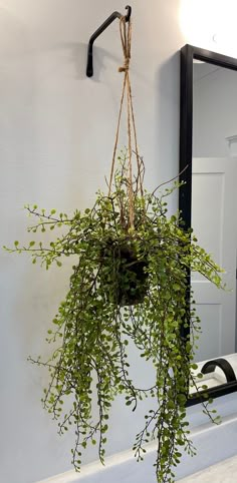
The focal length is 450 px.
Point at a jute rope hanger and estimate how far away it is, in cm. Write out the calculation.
Pixel: (129, 120)
Edge pixels: (125, 18), (131, 226)
Apparent size = √((131 - 125)² + (226 - 18)²) = 208 px
Physical size ≈ 34.8 cm
Depth = focal length · physical size / apparent size = 450 · 34.8 / 208 = 75.3 cm
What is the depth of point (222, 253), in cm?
93.8
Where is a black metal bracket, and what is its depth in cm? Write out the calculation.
Pixel: (98, 33)
Edge pixels: (86, 74), (127, 5)
Apparent size = √((127 - 86)² + (74 - 5)²) = 80 px
Physical size ≈ 13.9 cm
Depth = focal length · physical size / apparent size = 450 · 13.9 / 80 = 78.2 cm
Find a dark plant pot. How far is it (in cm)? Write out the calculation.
Pixel: (125, 275)
Edge pixels: (113, 242), (133, 305)
Apparent size = √((133 - 113)² + (305 - 242)²) = 66 px
Physical size ≈ 9.6 cm
Depth = focal length · physical size / apparent size = 450 · 9.6 / 66 = 65.5 cm
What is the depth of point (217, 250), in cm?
93.3
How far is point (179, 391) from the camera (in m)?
0.663
